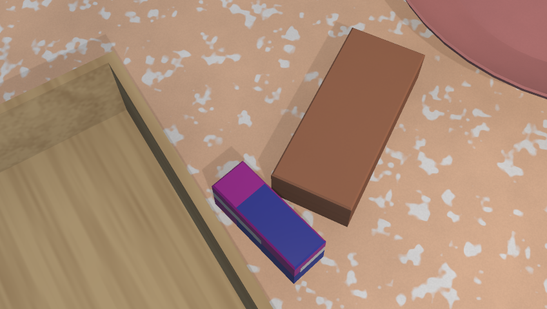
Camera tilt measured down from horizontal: 62°
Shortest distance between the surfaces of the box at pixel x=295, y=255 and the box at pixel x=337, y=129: 0.4 centimetres
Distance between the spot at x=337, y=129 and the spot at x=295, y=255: 6.0 centimetres
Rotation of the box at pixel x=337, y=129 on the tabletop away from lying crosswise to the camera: 64°
